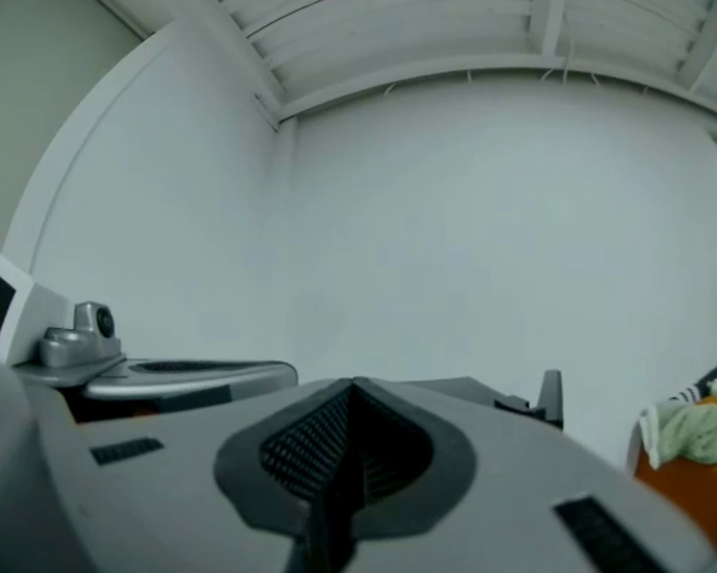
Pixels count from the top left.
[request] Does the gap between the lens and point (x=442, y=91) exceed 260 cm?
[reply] no
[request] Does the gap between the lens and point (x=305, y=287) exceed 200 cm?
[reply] no
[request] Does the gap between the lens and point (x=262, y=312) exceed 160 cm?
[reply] no
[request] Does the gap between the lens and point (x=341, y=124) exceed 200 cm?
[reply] no
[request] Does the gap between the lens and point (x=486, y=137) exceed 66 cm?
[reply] yes
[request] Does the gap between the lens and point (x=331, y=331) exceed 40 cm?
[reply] yes
